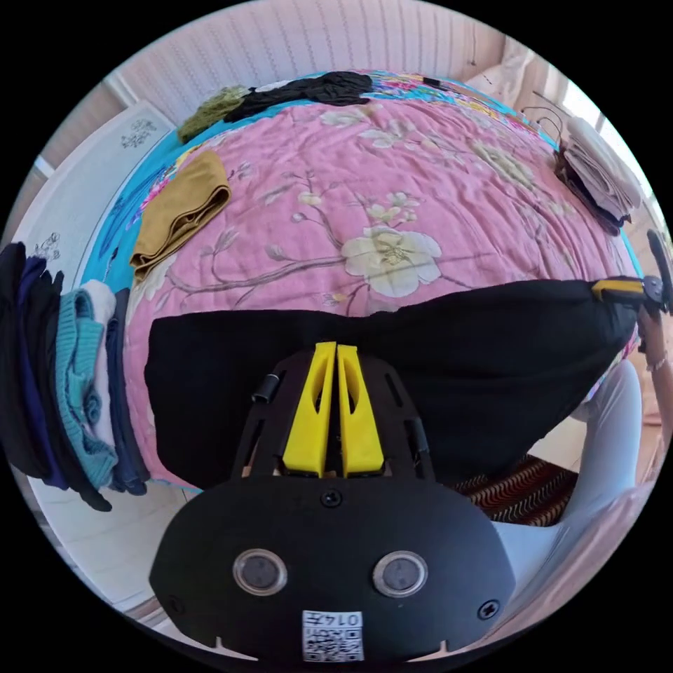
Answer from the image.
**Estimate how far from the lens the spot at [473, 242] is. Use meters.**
Looks like 0.21 meters.

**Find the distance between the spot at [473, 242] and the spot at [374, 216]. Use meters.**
Around 0.14 meters.

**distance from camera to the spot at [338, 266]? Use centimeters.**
Depth: 22 centimeters.

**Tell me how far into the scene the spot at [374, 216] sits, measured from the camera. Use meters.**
About 0.23 meters from the camera.

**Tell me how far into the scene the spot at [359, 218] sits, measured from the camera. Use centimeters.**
23 centimeters, roughly.

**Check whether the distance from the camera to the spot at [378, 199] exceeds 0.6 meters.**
no

